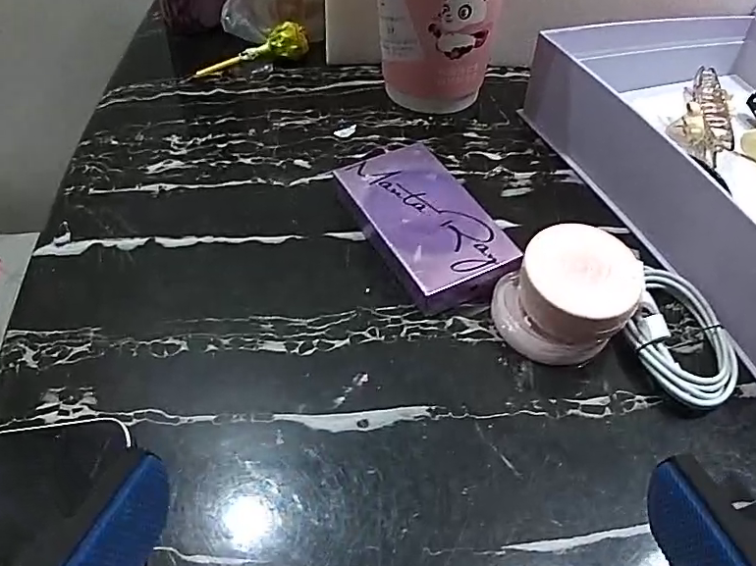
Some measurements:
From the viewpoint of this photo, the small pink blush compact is 22.8 cm away.
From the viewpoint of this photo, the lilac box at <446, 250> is 25.8 cm away.
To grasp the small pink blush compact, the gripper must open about 4.6 cm.
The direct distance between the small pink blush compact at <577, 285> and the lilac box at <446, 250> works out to 6.0 cm.
